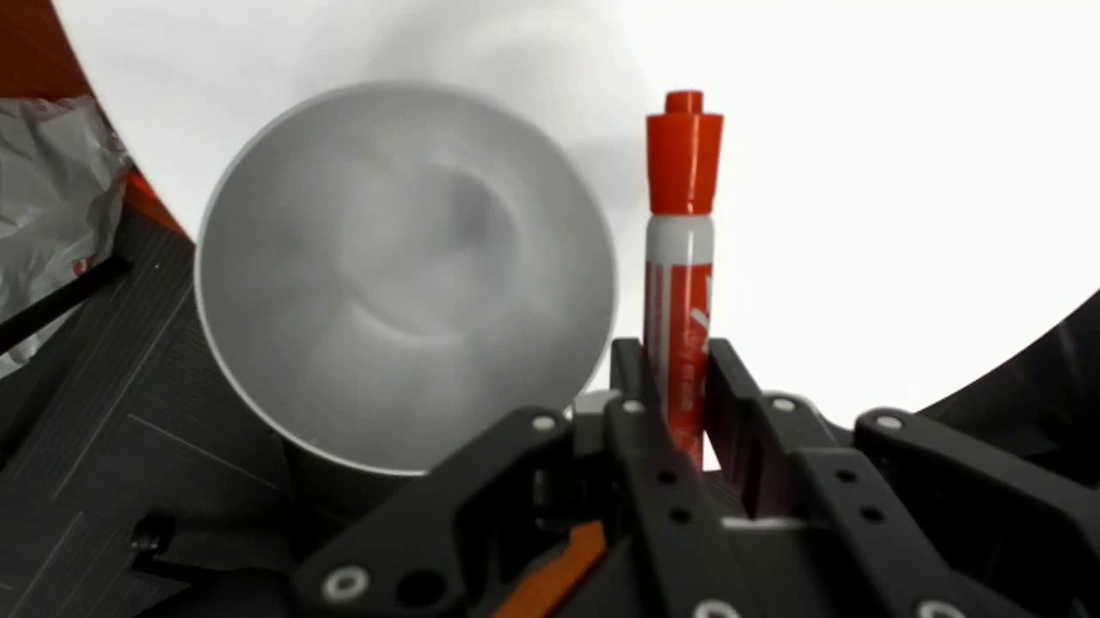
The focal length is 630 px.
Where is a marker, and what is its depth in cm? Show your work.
Pixel: (681, 167)
Endpoints: (645, 277), (710, 281)
Size in the image = sqrt((710 - 645)**2 + (281 - 277)**2) = 65 px
Actual size ~ 1.5 cm
Depth = focal length * actual size / size in the image = 630 * 1.5 / 65 = 14.5 cm
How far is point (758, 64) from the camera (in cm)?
30.0
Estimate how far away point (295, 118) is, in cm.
22.7
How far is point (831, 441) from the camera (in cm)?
11.3
